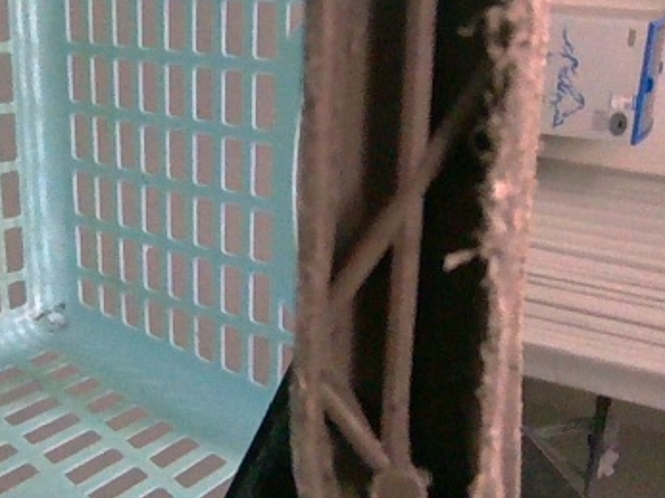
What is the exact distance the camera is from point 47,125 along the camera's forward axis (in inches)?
14.10

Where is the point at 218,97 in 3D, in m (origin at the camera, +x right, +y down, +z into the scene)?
(-0.046, -0.061, 0.302)

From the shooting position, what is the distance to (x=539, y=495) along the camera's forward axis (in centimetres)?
8.1

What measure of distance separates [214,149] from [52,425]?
139 mm

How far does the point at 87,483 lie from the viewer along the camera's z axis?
30.4 cm

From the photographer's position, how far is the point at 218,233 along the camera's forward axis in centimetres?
32.2

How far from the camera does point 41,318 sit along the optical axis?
15.16 inches

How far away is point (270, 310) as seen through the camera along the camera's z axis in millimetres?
316

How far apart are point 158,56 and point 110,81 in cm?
3.4

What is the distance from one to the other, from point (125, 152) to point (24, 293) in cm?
9.6

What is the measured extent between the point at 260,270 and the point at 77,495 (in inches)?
4.38

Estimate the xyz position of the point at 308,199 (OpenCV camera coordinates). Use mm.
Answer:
(-2, -5, 73)

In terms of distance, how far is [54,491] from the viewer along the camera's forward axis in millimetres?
299

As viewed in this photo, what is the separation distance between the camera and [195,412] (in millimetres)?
342

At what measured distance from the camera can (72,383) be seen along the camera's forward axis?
35.9 cm

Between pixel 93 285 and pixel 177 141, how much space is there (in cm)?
10.1

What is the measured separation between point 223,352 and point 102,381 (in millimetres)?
66

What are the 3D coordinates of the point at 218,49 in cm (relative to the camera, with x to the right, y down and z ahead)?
(-4.5, -7.8, 29.4)
